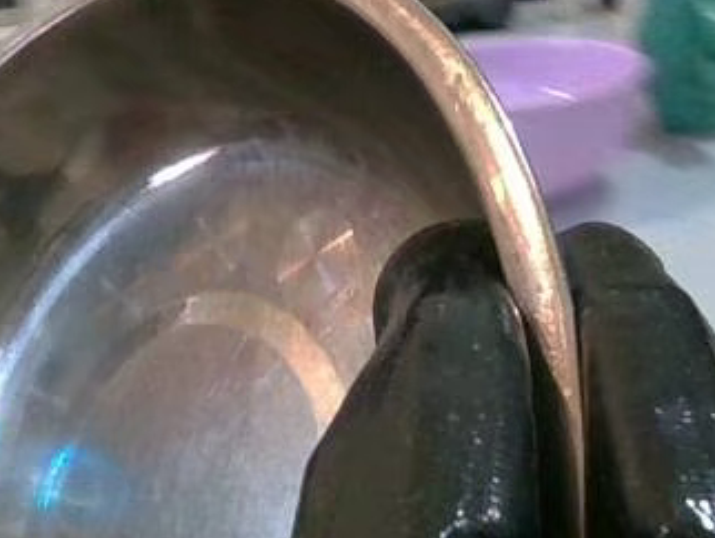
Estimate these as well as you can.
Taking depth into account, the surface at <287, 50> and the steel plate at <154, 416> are 7.0cm apart.
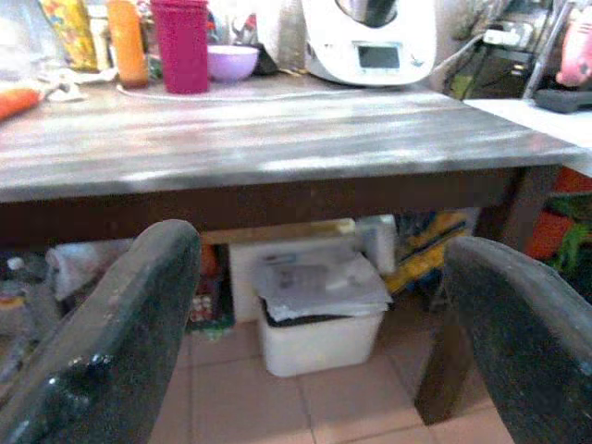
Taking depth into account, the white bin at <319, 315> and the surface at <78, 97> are 65.2cm apart.
